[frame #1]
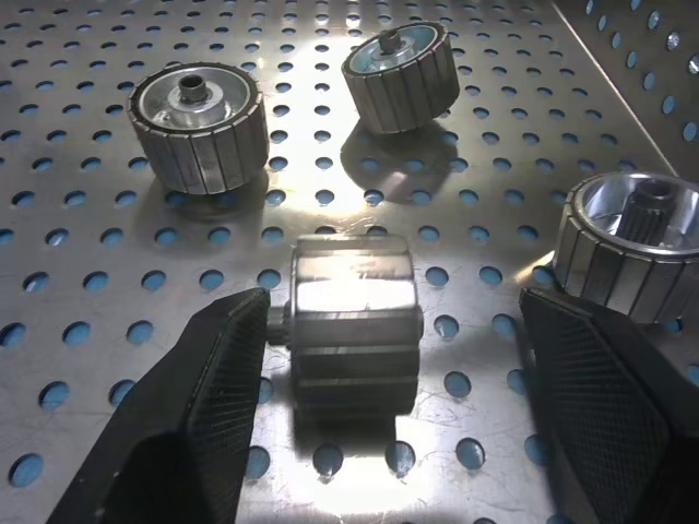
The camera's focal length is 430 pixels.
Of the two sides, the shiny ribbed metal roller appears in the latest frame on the left.
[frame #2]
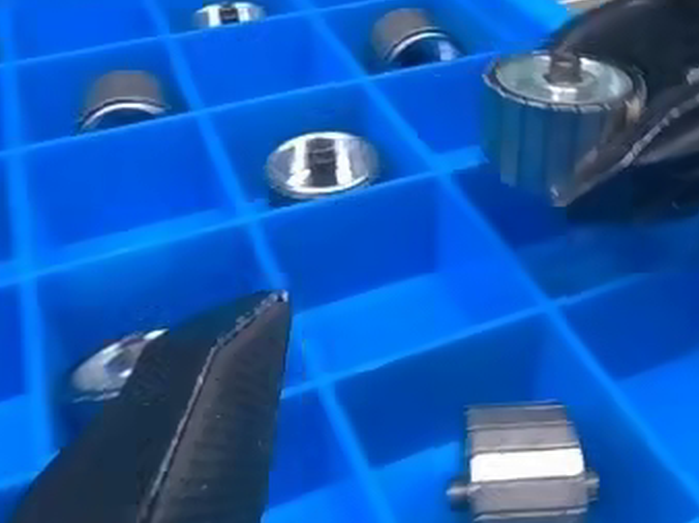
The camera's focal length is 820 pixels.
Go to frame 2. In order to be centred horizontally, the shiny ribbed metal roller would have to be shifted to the left.
